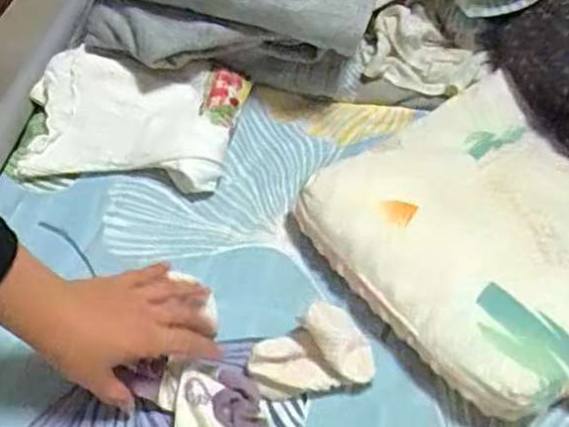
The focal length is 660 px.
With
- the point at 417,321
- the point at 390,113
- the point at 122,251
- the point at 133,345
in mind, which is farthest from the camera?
the point at 390,113

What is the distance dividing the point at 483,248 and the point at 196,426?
0.872 feet

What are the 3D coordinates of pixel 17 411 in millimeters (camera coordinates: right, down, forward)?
(-209, 156, 501)

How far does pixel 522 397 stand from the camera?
0.484m

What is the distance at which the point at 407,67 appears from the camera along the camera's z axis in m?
0.719

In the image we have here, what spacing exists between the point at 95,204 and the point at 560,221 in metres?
0.411

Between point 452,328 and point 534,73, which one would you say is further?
point 534,73

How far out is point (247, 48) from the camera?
658 millimetres

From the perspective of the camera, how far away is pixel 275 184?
663 mm

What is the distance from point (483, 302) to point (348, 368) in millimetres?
114

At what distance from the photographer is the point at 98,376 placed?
45.4 centimetres

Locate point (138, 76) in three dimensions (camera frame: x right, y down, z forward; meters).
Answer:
(-0.150, -0.141, 0.661)

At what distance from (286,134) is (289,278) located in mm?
175

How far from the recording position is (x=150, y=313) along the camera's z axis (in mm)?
488

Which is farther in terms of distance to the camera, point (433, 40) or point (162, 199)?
point (433, 40)

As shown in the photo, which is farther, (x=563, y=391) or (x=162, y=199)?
(x=162, y=199)

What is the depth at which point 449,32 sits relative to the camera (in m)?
0.721

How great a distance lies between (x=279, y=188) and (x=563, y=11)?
0.323 metres

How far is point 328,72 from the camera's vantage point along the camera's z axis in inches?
26.95

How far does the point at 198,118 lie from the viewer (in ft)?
2.104

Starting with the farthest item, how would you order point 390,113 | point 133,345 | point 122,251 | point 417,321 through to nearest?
point 390,113 → point 122,251 → point 417,321 → point 133,345

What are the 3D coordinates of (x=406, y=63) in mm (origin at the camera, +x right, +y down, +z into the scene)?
(129, -161, 718)
